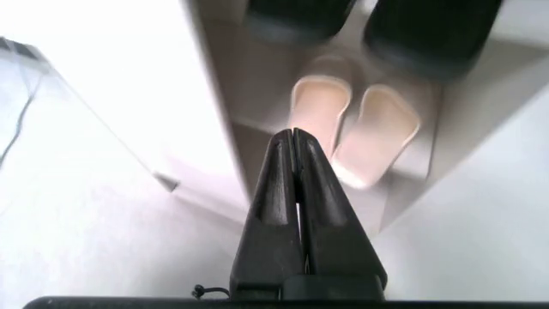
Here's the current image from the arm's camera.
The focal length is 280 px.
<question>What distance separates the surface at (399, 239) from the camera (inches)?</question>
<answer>The surface at (399, 239) sits about 26.8 inches away.</answer>
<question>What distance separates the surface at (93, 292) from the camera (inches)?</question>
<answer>The surface at (93, 292) sits about 28.9 inches away.</answer>
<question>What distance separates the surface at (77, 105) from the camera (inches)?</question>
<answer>The surface at (77, 105) sits about 40.8 inches away.</answer>
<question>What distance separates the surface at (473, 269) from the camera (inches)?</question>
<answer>The surface at (473, 269) sits about 24.8 inches away.</answer>
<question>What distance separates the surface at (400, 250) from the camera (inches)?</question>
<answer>The surface at (400, 250) sits about 26.6 inches away.</answer>
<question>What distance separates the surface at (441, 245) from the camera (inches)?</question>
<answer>The surface at (441, 245) sits about 25.8 inches away.</answer>
